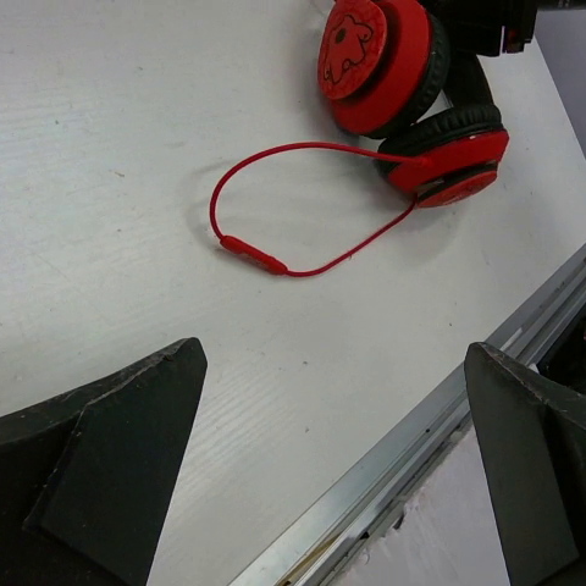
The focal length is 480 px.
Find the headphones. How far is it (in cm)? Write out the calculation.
Location: (387, 60)
Edge pixels: (294, 276), (447, 41)
Span in the image = sqrt((447 - 294)^2 + (276 - 41)^2) = 280 px
Physical span ≈ 17.3 cm
Depth = focal length * physical span / span in the image = 480 * 17.3 / 280 = 29.7 cm
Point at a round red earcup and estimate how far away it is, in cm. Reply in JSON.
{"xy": [357, 31], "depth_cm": 29.5}
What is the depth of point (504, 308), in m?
0.427
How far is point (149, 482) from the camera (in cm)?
11.3
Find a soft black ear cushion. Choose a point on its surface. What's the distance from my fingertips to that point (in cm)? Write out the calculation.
Where the fingertips would meet: at (332, 351), depth ≈ 14.9 cm
Soft black ear cushion: at (436, 72), depth ≈ 29.0 cm
Ahead = object depth - fingertip depth = 29.0 - 14.9 = 14.1 cm
Right of the fingertips ≈ 5.8 cm
Down from the fingertips ≈ -15.4 cm
Straight-line distance = sqrt(ahead^2 + right^2 + down^2) = sqrt(14.1^2 + 5.8^2 + (-15.4)^2) = 21.7 cm
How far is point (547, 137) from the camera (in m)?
0.565
